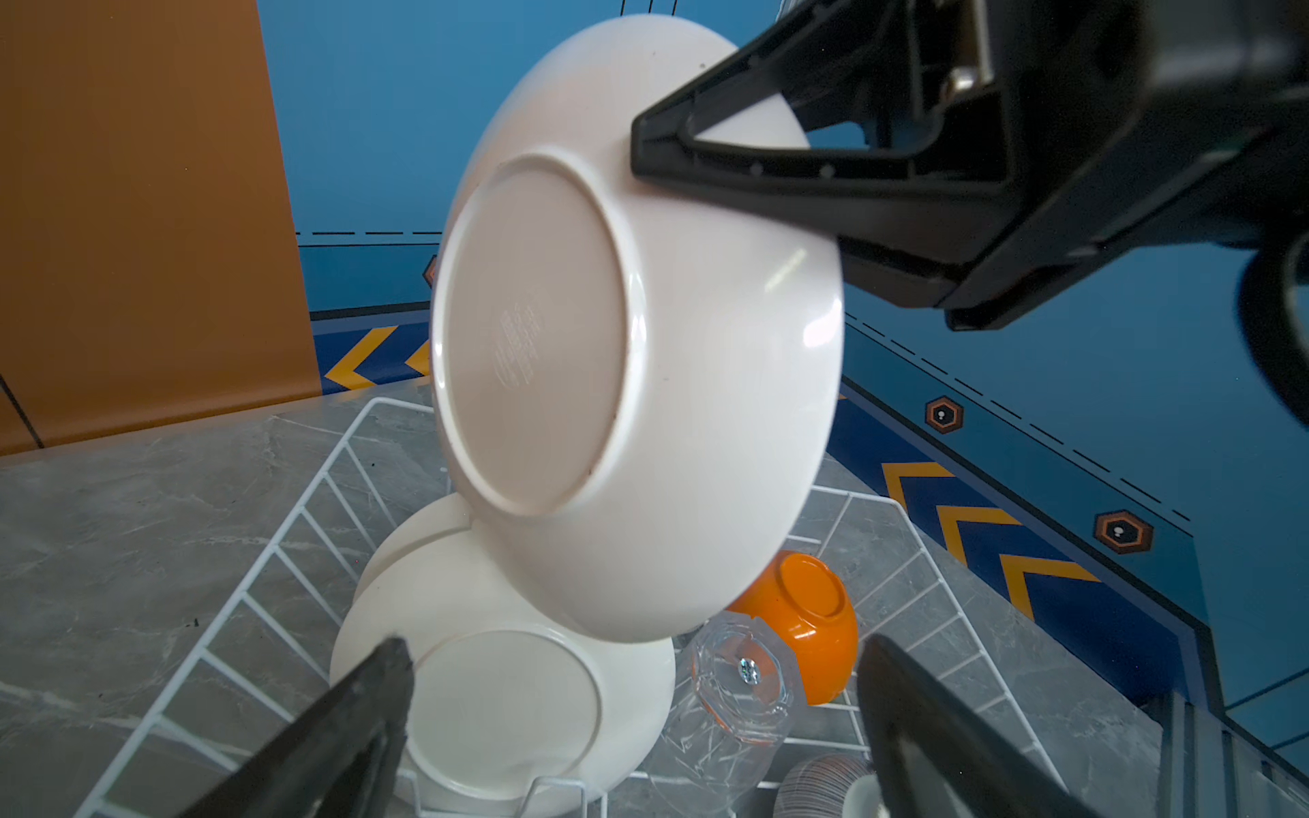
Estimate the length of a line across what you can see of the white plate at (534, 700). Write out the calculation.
Physical size ≈ 16.6 cm
Opposite edges: (354, 605), (628, 773)
Apparent size = √((628 - 354)² + (773 - 605)²) = 321 px
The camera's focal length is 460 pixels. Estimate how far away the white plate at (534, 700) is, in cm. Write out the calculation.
Depth = focal length × physical size / apparent size = 460 × 16.6 / 321 = 23.8 cm
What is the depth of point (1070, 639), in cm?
53.9
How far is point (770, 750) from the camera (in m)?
0.245
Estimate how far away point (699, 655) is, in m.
0.259
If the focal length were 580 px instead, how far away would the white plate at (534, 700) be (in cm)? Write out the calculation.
Depth = focal length × physical size / apparent size = 580 × 16.6 / 321 = 30.0 cm
